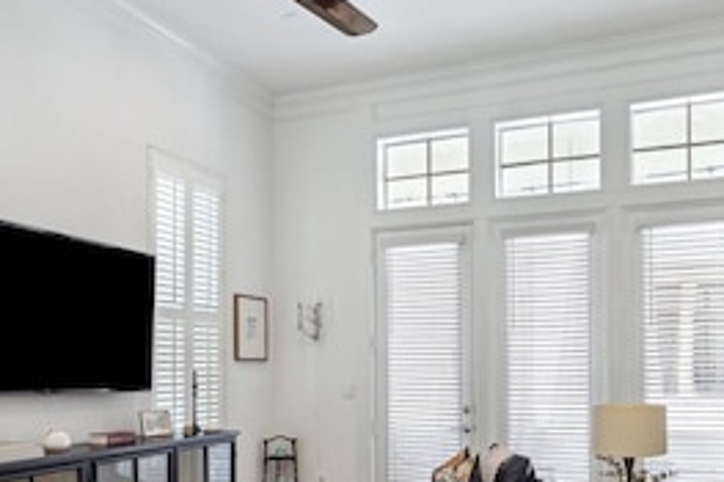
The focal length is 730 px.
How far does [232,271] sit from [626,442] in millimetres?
3053

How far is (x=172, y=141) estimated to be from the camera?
4.84m

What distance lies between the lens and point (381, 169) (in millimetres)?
5517

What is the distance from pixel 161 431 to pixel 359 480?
1619 millimetres

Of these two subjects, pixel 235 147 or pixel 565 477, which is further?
pixel 235 147

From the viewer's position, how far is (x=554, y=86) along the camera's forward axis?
4979 millimetres

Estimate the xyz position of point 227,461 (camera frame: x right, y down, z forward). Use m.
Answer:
(-0.83, 1.40, 4.46)

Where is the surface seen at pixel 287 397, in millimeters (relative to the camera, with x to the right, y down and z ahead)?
(-547, 1232, 5512)

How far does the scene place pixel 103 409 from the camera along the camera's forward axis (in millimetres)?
4131

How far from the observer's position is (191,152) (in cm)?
500

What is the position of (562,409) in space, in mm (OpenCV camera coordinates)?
(1343, 1122, 4576)

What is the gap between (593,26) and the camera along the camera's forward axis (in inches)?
183

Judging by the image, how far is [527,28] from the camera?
473cm

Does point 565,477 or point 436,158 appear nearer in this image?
point 565,477

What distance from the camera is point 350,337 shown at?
5.35 meters

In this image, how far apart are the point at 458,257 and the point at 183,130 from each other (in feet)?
6.50

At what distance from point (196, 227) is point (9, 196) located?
1.33 m

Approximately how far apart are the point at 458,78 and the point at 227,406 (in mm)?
2795

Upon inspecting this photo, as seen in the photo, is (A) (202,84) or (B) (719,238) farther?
(A) (202,84)

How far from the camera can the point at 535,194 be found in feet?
16.2

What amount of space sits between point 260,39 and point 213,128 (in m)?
0.67
